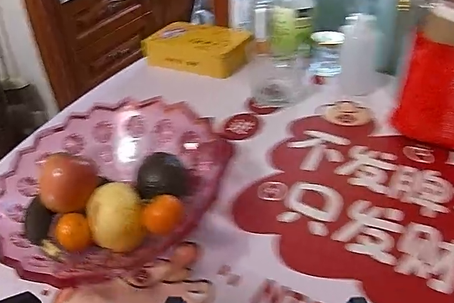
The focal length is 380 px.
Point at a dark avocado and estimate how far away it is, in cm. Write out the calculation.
Location: (161, 172)
Opposite edges: (136, 177), (188, 173)
Apparent size = sqrt((188 - 136)^2 + (177 - 173)^2) = 52 px
Physical size: about 5.3 cm
Depth = focal length * physical size / apparent size = 380 * 5.3 / 52 = 38.7 cm
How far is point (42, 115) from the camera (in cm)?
137.5
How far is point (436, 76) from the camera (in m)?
0.427
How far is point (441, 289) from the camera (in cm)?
35.5
